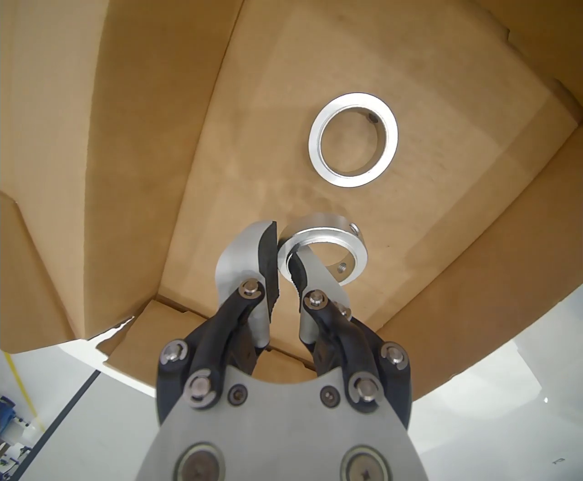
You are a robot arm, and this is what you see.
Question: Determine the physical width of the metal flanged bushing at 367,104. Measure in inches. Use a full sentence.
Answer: Width-wise, the metal flanged bushing at 367,104 comes in at 1.9 inches.

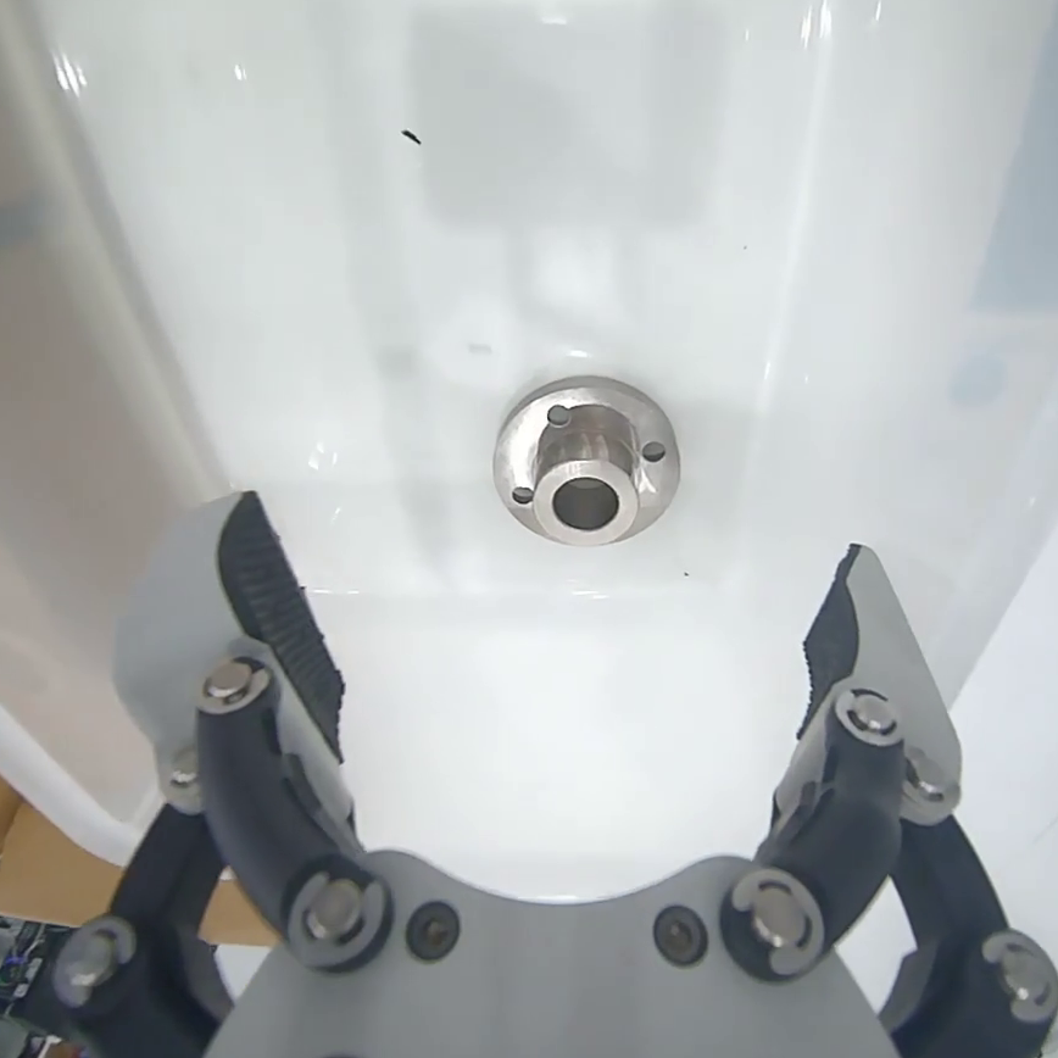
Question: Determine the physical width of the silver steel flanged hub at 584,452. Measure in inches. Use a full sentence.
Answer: Width-wise, the silver steel flanged hub at 584,452 comes in at 2.2 inches.

